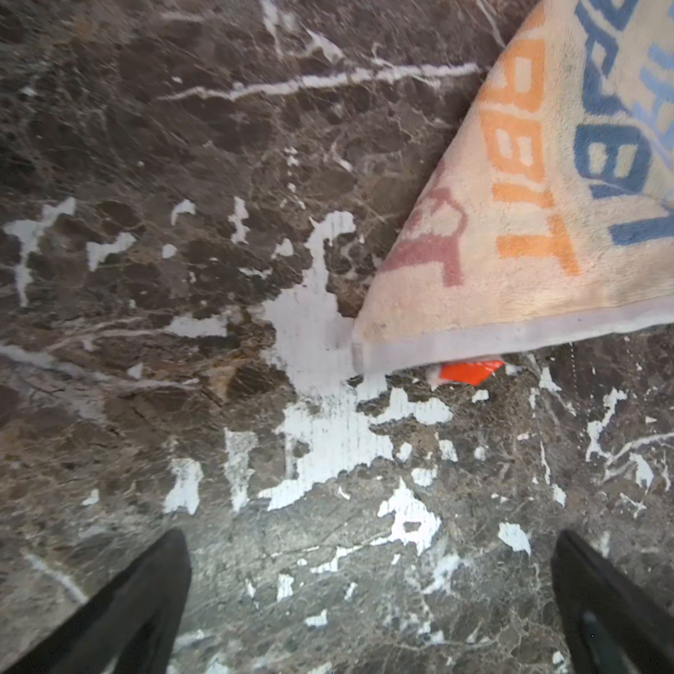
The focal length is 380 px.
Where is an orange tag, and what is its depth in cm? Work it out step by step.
Location: (468, 373)
Edge pixels: (439, 375), (492, 372)
Size in pixels = sqrt((492 - 439)^2 + (375 - 372)^2) = 53 px
Actual size: about 2.8 cm
Depth = focal length * actual size / size in pixels = 380 * 2.8 / 53 = 20.1 cm
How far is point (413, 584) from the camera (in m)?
0.204
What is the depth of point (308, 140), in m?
0.190
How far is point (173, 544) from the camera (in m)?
0.089
